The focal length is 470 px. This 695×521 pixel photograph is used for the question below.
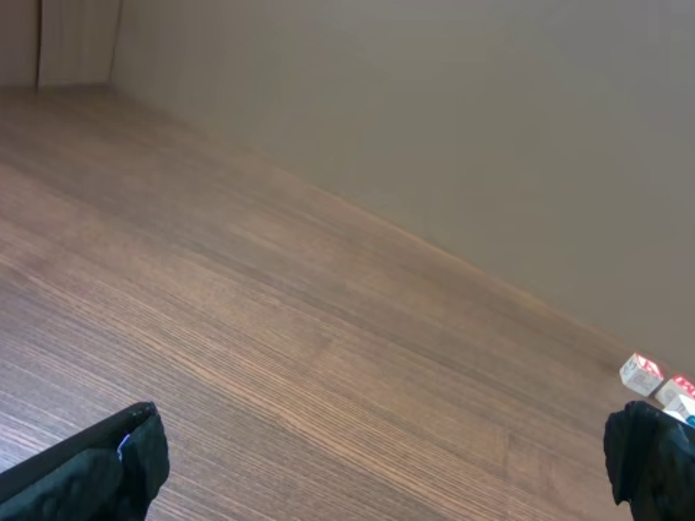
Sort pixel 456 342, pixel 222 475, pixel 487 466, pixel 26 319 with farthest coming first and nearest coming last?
pixel 456 342, pixel 487 466, pixel 26 319, pixel 222 475

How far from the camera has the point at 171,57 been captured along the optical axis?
66.2 cm

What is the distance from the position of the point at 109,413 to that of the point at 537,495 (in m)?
0.286

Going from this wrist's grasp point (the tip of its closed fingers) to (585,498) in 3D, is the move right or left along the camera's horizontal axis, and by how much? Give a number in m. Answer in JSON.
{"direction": "right", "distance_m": 0.171}

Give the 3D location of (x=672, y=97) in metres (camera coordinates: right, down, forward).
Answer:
(0.351, -0.176, 0.472)

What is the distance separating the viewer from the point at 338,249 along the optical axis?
1.731 feet

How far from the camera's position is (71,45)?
631 mm

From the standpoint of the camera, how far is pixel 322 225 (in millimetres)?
561

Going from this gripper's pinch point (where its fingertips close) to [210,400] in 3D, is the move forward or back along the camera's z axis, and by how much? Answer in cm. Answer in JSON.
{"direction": "forward", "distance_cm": 20.9}

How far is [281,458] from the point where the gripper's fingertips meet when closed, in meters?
0.215

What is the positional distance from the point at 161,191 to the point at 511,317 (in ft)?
1.331

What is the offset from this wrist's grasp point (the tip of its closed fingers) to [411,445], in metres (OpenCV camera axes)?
(0.037, 0.096, 0.232)

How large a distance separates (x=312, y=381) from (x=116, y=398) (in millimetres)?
125

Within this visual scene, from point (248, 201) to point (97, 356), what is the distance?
0.906 ft

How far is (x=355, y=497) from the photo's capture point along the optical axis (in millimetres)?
279

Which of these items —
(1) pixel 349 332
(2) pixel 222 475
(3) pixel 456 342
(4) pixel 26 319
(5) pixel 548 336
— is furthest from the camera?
(5) pixel 548 336

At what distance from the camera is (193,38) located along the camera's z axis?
64.0 cm

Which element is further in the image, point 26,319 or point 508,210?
point 508,210

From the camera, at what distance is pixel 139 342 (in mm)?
324

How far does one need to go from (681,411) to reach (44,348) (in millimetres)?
550

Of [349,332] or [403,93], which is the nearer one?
[349,332]

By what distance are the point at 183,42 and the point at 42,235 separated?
0.381 metres

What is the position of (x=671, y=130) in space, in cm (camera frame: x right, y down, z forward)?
(35.8, -14.4, 48.4)

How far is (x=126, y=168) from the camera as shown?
1.681ft

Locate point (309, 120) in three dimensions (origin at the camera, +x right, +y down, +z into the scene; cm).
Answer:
(-4.9, -18.5, 62.9)

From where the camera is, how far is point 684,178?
0.498m

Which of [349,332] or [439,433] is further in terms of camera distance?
[349,332]
